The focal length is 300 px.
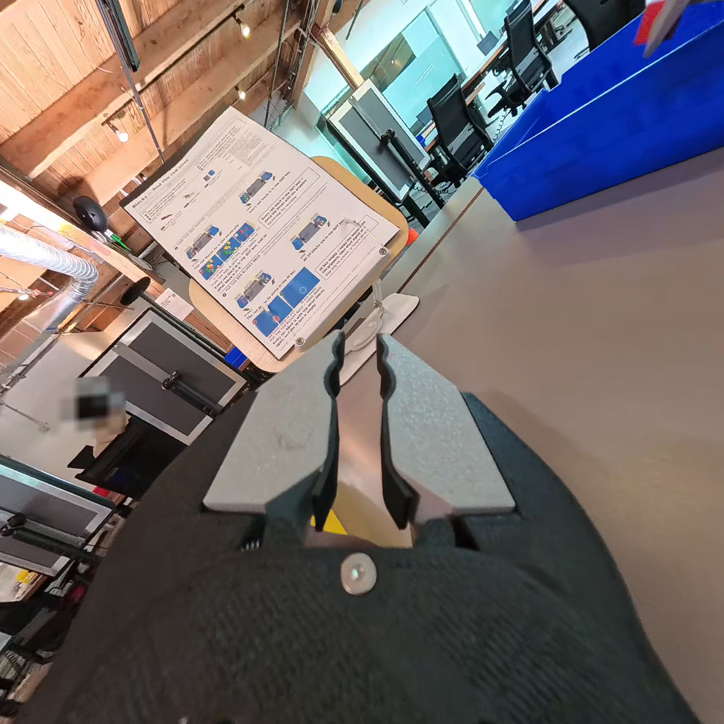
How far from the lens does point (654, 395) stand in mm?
191

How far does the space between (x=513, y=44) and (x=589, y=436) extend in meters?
4.151

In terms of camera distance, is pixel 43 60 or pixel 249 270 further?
pixel 43 60

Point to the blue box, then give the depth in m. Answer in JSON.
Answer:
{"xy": [612, 129], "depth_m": 0.315}

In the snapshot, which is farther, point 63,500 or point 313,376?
point 63,500

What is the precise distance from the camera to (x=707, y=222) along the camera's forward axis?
24.3 cm

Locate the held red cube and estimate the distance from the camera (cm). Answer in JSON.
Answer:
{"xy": [650, 19], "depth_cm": 28.9}

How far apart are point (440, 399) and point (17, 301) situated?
647.1cm

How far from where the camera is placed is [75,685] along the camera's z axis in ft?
0.136

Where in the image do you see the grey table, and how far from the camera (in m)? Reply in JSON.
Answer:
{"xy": [567, 353], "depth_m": 0.257}

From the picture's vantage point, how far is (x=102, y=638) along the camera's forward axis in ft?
0.150

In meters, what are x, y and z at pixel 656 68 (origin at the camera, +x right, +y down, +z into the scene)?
(0.252, -0.252, 0.260)

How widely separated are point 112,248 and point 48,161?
100.4cm

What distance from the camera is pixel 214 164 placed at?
21.96 inches

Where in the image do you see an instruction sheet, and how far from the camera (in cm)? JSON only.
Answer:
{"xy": [254, 235], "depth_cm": 50.9}

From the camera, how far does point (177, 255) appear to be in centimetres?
52.1

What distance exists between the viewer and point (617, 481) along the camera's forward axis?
176 millimetres

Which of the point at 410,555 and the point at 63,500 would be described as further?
the point at 63,500

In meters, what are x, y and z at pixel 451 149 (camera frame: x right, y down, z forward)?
(0.818, -1.937, 2.764)

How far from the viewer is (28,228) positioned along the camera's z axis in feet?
10.765

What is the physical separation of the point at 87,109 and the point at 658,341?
477.0cm
